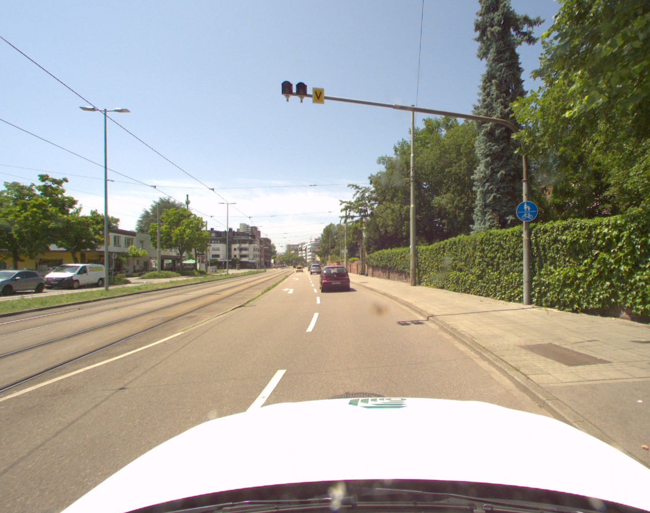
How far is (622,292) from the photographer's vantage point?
6799 mm

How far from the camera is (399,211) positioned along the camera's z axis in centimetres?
3108

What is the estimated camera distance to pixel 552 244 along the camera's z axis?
8.93m

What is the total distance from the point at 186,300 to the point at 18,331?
794 centimetres

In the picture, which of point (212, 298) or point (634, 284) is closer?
point (634, 284)

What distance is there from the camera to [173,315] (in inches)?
494

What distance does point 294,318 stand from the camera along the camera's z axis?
10484 mm

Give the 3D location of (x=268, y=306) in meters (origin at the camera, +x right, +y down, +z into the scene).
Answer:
(-2.13, 1.98, 14.75)

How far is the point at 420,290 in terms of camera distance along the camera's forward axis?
17224mm

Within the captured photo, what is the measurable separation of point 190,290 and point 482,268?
780 inches

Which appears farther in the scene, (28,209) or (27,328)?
(28,209)

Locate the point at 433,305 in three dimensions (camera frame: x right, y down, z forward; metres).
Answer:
(3.57, 1.57, 11.08)

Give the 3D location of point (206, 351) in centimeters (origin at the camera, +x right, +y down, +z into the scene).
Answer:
(-212, 175, 694)

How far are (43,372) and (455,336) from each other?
22.4ft

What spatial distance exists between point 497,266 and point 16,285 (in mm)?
27803

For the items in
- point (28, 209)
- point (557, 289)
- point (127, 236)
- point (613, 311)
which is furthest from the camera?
point (127, 236)

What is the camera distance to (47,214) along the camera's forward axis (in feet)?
107

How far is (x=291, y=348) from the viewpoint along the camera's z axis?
6.63 m

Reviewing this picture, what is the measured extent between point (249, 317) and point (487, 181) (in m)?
11.6

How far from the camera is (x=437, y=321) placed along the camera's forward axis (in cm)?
821

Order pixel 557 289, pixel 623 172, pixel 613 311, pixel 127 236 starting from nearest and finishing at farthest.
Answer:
1. pixel 613 311
2. pixel 557 289
3. pixel 623 172
4. pixel 127 236

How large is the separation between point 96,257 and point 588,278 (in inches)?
2390
